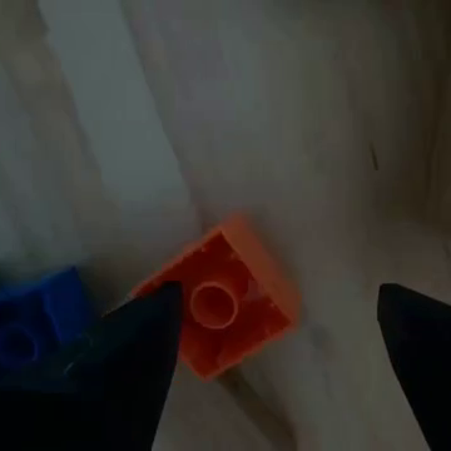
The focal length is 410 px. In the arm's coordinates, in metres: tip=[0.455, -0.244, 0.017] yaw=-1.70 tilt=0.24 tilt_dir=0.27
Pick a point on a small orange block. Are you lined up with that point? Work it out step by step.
Small orange block: at (239, 295)
Where the gripper would land: (284, 297)
Error right in the picture: about -0.010 m
Error up in the picture: about 0.002 m
Picture right, in the arm's axes = (cos(yaw), sin(yaw)) = (cos(-1.70), sin(-1.70)) = (-0.129, -0.992)
Picture up, in the arm's axes = (-sin(yaw), cos(yaw)) = (0.992, -0.129)
Move = error right * picture right + error up * picture up = -0.010 * (-0.129, -0.992) + 0.002 * (0.992, -0.129) = (0.003, 0.010) m
New position = tip + move = (0.455, -0.244) + (0.003, 0.010) = (0.458, -0.234) m
Distance to move = sqrt(0.003^2 + 0.010^2) = 0.010 m
Lined up (within 0.02 m)? 0.010 < 0.02, so yes
